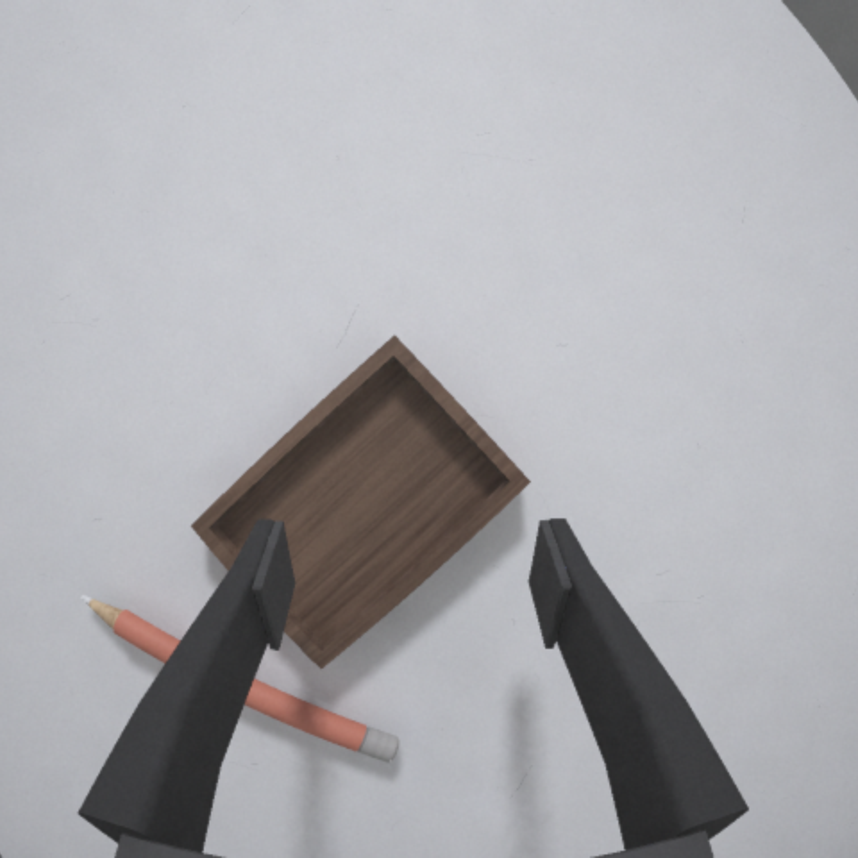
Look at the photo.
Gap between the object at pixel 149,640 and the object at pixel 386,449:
19 mm
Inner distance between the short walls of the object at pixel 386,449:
81 mm
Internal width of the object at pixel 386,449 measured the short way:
54 mm
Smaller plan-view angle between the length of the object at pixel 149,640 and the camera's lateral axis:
23 deg
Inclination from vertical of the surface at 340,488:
90 deg
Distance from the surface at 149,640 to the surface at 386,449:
109 mm
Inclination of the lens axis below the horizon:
85 deg
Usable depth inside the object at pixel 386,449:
8 mm
